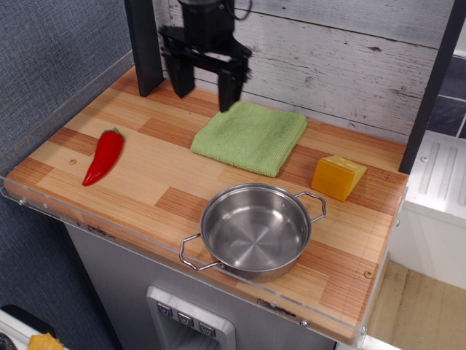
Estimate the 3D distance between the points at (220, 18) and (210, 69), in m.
0.049
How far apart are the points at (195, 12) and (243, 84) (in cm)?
8.5
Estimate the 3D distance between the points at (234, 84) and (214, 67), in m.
0.027
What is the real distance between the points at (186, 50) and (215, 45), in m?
0.043
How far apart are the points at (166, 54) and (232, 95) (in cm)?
7.9
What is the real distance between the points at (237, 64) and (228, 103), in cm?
4.1
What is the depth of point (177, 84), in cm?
46.0
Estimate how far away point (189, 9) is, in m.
0.393
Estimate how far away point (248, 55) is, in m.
0.401
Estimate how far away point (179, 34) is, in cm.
43.2
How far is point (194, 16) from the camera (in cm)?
39.4
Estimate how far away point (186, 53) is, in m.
0.441
